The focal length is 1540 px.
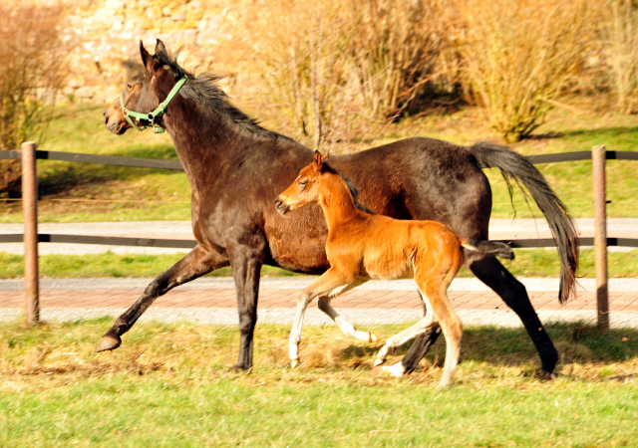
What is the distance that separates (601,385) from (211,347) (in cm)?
387

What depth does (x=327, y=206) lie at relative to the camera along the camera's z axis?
11.0m

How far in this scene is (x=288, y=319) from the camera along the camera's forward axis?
49.0 ft

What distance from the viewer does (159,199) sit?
109 ft

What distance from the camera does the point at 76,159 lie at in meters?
14.7

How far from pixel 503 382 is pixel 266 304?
6.44 meters

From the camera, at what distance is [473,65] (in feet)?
119

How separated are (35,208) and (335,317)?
3803 mm

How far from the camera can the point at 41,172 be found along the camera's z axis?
1444 inches

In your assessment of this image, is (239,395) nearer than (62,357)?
Yes

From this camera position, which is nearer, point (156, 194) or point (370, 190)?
point (370, 190)

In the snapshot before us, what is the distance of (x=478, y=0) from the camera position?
116 feet

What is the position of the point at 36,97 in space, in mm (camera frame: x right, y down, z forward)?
(-6418, -2887, 34906)

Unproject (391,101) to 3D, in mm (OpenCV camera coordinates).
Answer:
(1881, -3204, 40000)

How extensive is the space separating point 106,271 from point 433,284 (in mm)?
11289

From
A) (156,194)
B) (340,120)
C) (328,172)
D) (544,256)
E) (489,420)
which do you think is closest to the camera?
(489,420)

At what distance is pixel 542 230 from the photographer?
25391 millimetres

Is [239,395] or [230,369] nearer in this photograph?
[239,395]

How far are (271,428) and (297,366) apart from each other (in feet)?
9.67

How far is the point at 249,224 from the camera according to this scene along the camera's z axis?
37.4 ft

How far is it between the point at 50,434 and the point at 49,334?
533cm

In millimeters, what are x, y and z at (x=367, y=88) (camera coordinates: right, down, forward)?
(1187, -3339, 37719)

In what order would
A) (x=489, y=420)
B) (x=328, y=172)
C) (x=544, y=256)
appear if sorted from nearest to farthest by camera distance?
(x=489, y=420), (x=328, y=172), (x=544, y=256)
